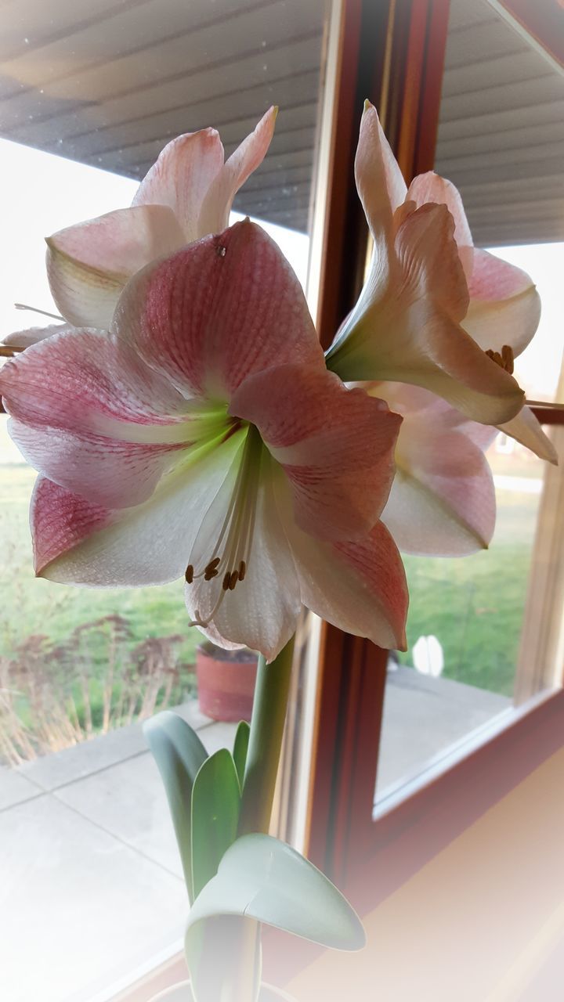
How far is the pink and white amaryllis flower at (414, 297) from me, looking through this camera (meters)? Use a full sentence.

As far as I can tell, the pink and white amaryllis flower at (414, 297) is 0.41 meters from the camera.

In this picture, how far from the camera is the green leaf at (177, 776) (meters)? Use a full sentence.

The camera is separated from the green leaf at (177, 776) by 0.56 meters.

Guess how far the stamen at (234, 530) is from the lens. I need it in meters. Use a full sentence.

The distance from the camera to the stamen at (234, 530) is 0.44 meters.

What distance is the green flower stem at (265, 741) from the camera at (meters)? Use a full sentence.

The estimated depth of the green flower stem at (265, 741) from the camera is 0.48 meters.

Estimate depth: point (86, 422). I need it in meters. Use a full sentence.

Point (86, 422) is at a depth of 0.41 meters.

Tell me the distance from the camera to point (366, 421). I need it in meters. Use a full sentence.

The camera is separated from point (366, 421) by 0.37 meters.

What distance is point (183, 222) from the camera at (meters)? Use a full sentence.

The distance between the lens and point (183, 222) is 0.45 meters.

